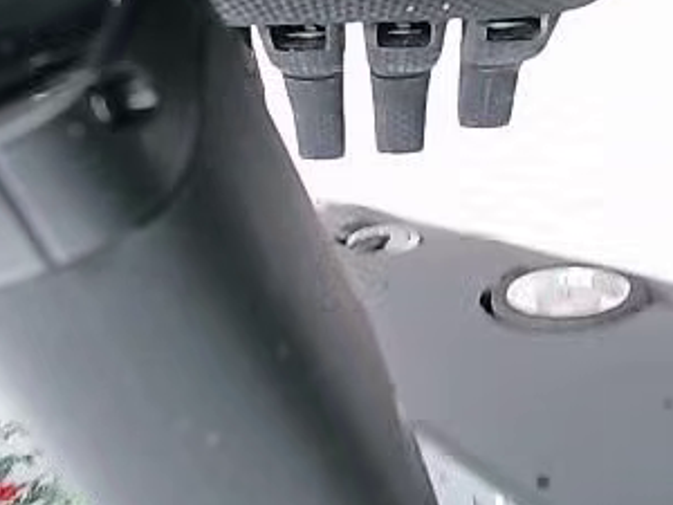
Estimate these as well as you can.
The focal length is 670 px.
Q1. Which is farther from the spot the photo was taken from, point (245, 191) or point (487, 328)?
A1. Point (487, 328)

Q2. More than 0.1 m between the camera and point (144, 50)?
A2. No

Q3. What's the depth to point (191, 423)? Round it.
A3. Approx. 0.06 m

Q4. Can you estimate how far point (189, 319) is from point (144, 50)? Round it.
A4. Approx. 0.02 m

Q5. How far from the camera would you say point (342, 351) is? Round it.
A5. Approx. 0.08 m

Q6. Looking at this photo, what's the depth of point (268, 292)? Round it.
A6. Approx. 0.07 m

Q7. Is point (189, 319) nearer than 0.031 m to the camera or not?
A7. No

